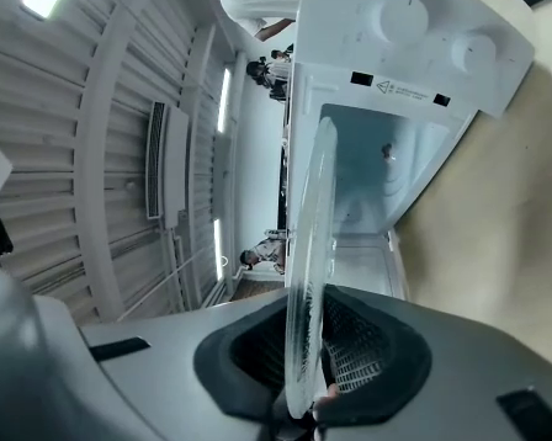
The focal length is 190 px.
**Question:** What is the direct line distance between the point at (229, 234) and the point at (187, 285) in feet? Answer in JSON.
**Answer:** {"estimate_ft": 5.2}

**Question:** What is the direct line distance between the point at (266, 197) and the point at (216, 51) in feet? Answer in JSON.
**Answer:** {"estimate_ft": 11.8}

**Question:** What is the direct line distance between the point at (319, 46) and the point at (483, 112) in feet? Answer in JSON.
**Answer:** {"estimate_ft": 0.8}

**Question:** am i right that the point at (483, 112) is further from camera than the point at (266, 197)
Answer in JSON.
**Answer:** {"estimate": false}

